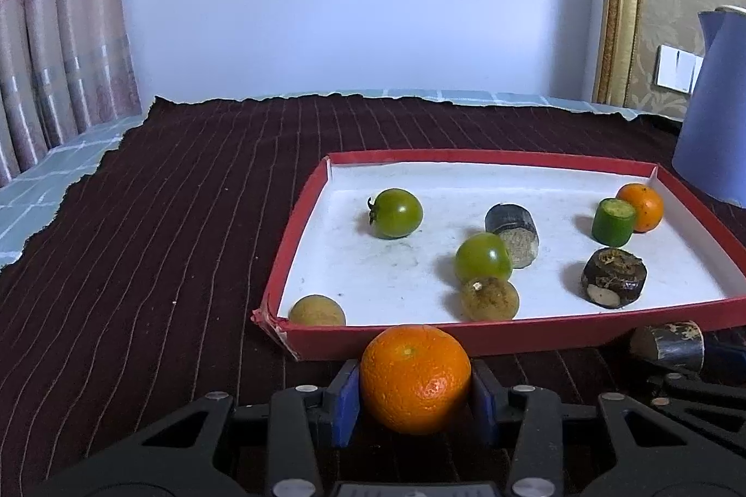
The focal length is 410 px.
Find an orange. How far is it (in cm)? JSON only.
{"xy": [416, 378], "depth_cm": 12.8}
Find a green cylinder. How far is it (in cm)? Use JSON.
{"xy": [614, 223], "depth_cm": 27.4}
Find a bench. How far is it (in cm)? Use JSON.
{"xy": [172, 214], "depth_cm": 31.8}
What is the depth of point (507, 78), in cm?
83.9
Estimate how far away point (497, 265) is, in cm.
23.0
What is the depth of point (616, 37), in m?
0.640
